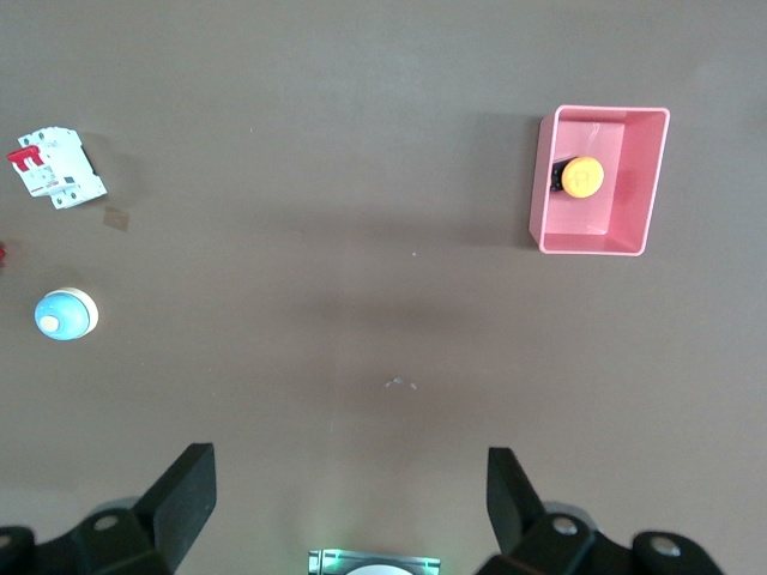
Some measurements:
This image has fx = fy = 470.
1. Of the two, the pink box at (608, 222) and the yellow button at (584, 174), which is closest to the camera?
Looks like the yellow button.
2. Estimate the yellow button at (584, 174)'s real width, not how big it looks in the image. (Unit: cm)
4.0 cm wide.
